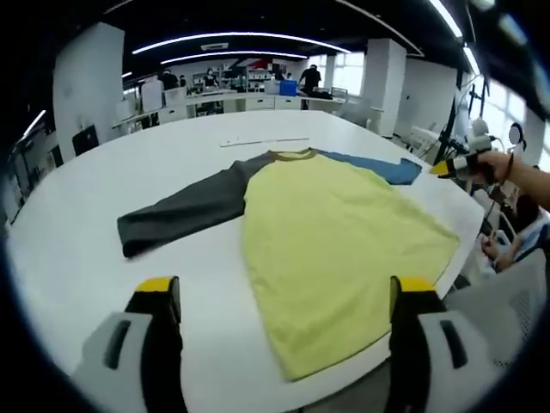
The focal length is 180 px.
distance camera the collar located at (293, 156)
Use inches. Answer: Maybe 17.2 inches.
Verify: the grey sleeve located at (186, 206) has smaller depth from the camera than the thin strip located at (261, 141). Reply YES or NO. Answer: YES
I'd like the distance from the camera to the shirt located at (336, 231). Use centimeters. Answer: Approximately 24.8 centimeters.
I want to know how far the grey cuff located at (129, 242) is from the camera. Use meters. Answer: Somewhere near 0.181 meters.
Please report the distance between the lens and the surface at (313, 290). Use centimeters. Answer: I'd estimate 17.7 centimeters.
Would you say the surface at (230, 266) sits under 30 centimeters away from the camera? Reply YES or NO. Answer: YES
